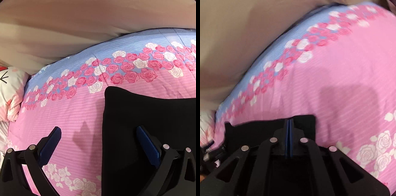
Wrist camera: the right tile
Prompt: the black pants seen at (304, 122) further than 32 cm from cam
Response: nope

Prompt: Does the surface at (355, 102) or the surface at (240, 95) sit farther from the camera?
Response: the surface at (240, 95)

Prompt: Identify the one closer to the camera: the surface at (311, 58) or the surface at (356, 55).
Response: the surface at (356, 55)

Prompt: At what distance from the camera does the surface at (218, 114) appear (centimeters)?
Response: approximately 57.8 cm

Prompt: Quick one: depth of the surface at (325, 38) (centimeters)?
Response: approximately 18.4 cm

